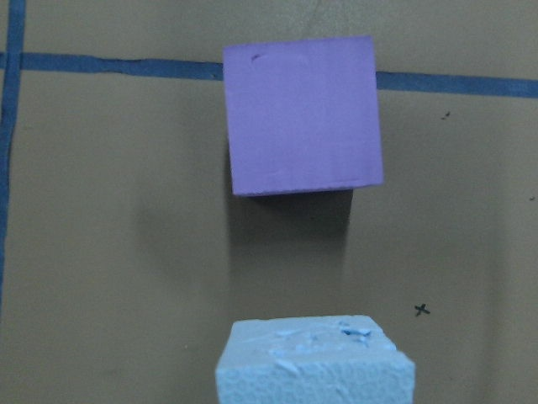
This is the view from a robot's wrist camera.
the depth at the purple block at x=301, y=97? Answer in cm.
15.4 cm
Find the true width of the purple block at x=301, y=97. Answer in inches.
2.3 in
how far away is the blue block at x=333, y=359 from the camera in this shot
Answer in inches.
4.4 in
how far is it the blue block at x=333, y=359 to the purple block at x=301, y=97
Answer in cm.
9.6 cm
